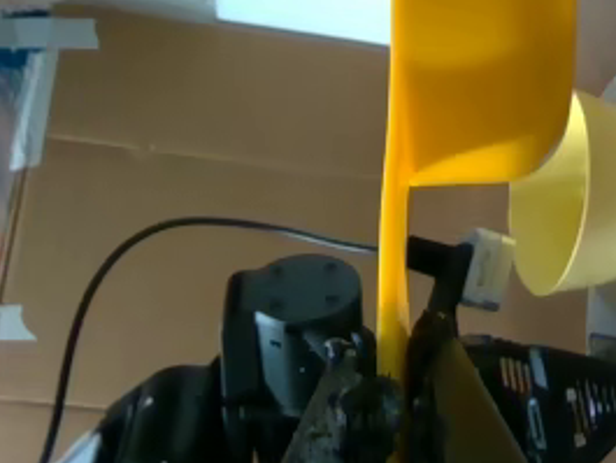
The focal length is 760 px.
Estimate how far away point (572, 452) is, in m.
0.36
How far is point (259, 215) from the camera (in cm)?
116.9
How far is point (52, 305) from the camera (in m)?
1.10
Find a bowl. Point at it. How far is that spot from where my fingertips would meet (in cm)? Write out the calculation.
Where the fingertips would meet: pixel (372, 399), depth: about 9.5 cm
Bowl: pixel (596, 194), depth: about 36.8 cm
Ahead = object depth - fingertip depth = 36.8 - 9.5 = 27.3 cm
Right of the fingertips: about 10.8 cm
Down from the fingertips: about 0.1 cm
Straight-line distance = sqrt(ahead^2 + right^2 + down^2) = sqrt(27.3^2 + 10.8^2 + 0.1^2) = 29.4 cm
